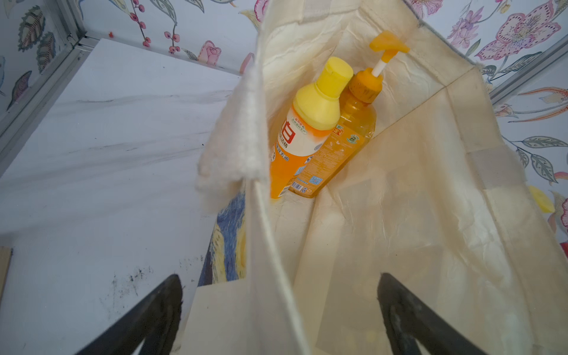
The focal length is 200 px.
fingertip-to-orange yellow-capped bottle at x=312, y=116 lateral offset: right 3.1 centimetres
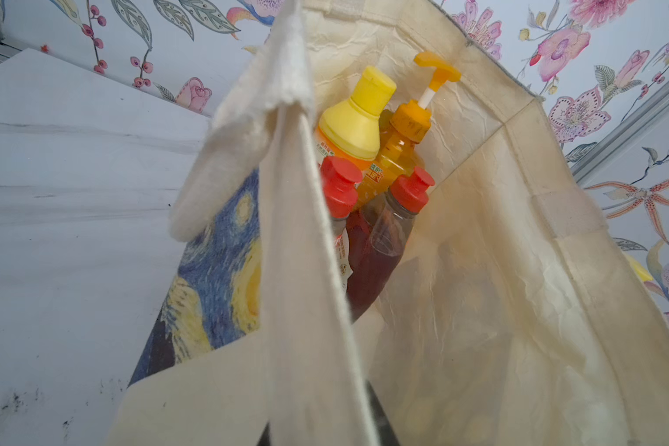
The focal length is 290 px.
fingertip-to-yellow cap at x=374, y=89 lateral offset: right 3.3 centimetres
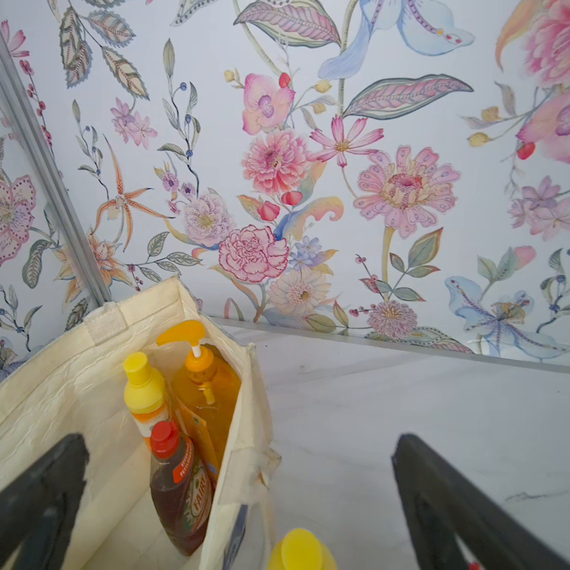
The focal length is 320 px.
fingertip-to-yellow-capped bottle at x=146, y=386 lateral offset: left 10.8 centimetres
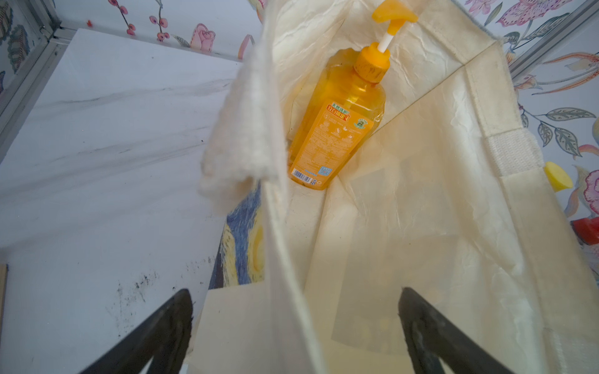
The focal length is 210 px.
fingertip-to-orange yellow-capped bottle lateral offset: right 5.6 centimetres
